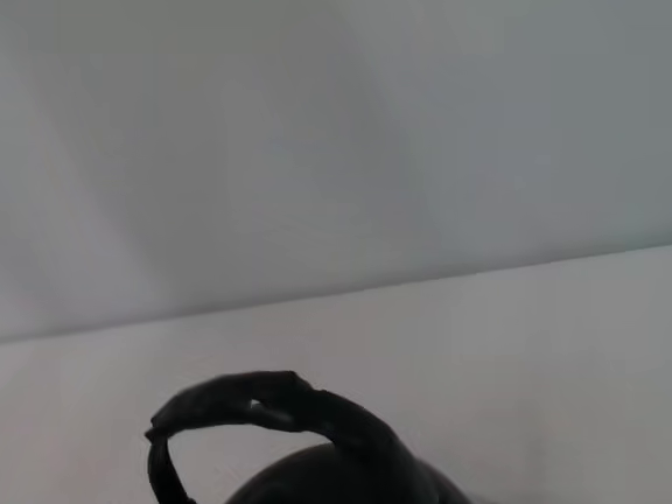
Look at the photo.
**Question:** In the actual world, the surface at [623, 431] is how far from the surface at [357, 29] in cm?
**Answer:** 27.5

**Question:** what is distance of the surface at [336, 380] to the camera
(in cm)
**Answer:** 48.1

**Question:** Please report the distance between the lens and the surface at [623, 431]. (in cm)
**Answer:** 35.6

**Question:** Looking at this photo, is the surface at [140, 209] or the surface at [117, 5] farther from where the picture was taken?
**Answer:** surface at [140, 209]

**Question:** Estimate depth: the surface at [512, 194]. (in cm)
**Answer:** 48.1

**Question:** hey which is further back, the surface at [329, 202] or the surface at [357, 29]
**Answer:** surface at [329, 202]

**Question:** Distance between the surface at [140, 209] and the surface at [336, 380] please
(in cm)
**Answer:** 23.7

